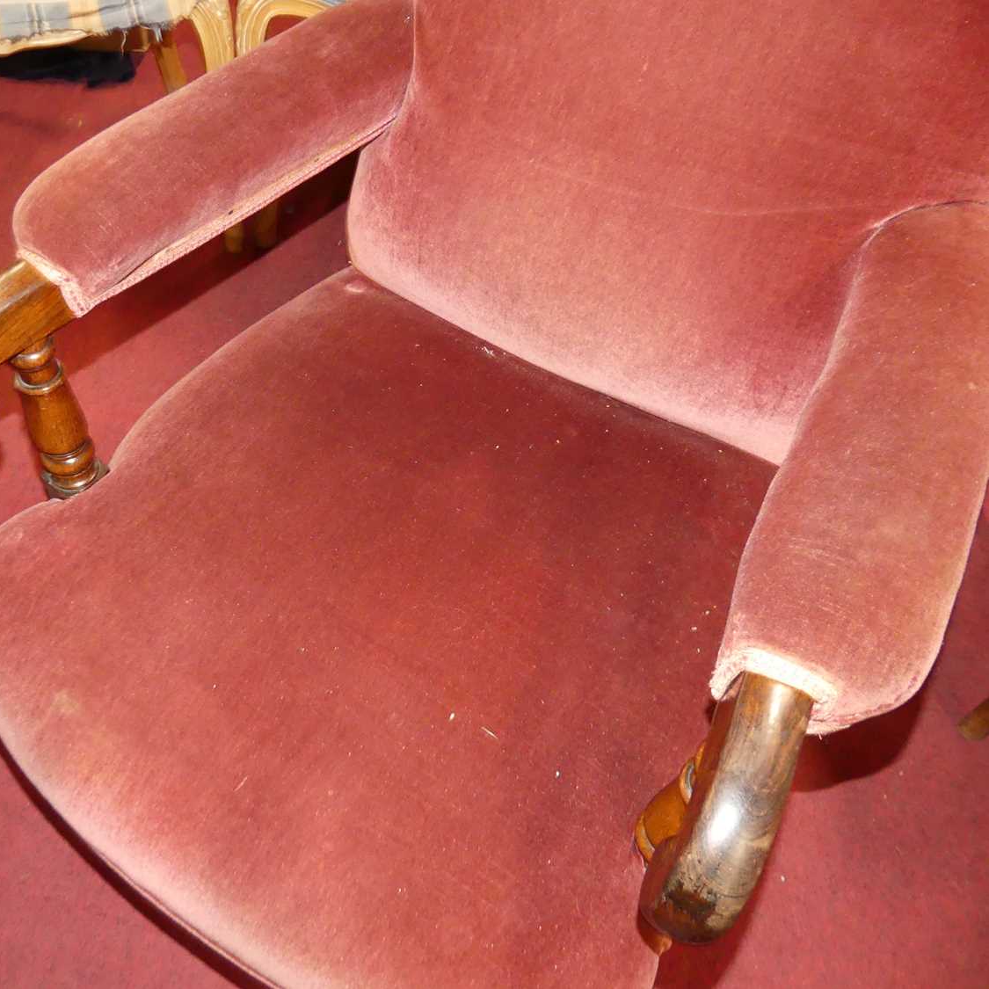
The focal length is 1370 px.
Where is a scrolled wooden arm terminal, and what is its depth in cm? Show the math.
Pixel: (723, 812)
Opposite edges: (662, 947), (778, 683)
Size in the image = √((778 - 662)² + (947 - 683)²) = 288 px
Physical size ≈ 14.0 cm
Depth = focal length × physical size / size in the image = 1370 × 14.0 / 288 = 66.6 cm
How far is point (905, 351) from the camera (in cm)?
77.0
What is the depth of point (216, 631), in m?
0.863
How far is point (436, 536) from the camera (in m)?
0.909
